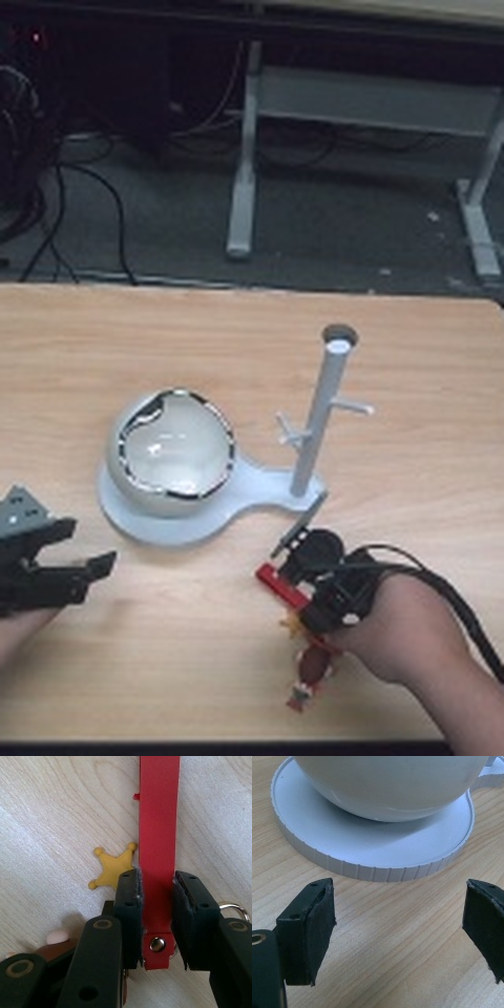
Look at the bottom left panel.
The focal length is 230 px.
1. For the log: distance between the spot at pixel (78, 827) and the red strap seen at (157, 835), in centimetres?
Somewhere around 4.3 centimetres.
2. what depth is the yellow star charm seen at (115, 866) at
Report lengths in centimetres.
That's 11.1 centimetres.
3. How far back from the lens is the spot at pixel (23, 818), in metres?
I'd say 0.110 metres.
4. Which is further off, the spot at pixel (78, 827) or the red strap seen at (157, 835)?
I'd go with the spot at pixel (78, 827).
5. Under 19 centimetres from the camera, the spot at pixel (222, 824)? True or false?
True.
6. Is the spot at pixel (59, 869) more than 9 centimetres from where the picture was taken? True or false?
True.
